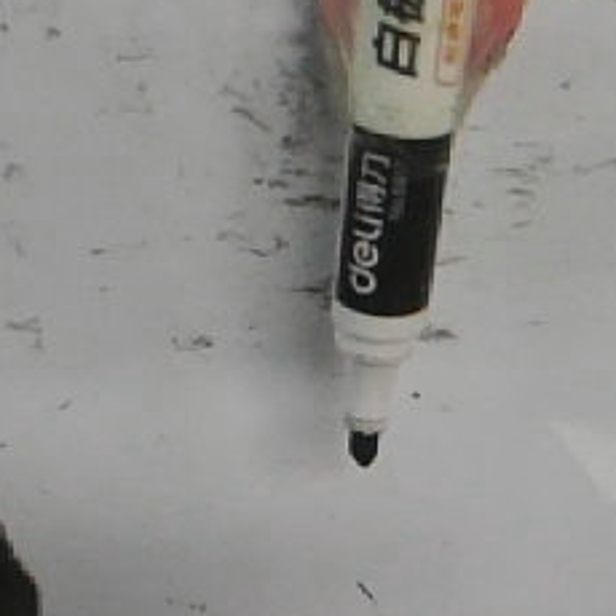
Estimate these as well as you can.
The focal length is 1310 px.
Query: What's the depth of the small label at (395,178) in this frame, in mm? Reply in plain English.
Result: The distance between the lens and the small label at (395,178) is 180 mm.
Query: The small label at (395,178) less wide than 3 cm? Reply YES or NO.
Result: YES
